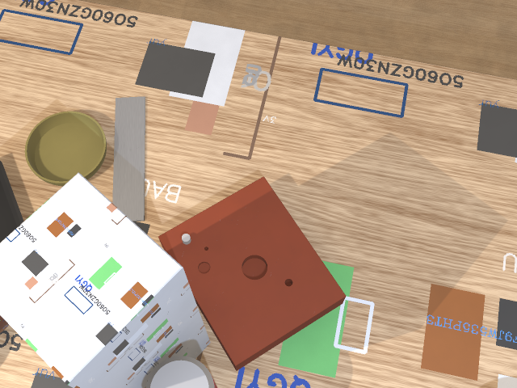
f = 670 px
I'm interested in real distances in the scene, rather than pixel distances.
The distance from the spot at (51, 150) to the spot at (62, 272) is 34.6 cm.
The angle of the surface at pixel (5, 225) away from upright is 90°.
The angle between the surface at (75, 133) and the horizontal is 0°.
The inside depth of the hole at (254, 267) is 1.0 cm.
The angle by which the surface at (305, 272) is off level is 0°.
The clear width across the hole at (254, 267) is 2.5 cm.
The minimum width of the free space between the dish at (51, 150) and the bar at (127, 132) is 0.8 cm.
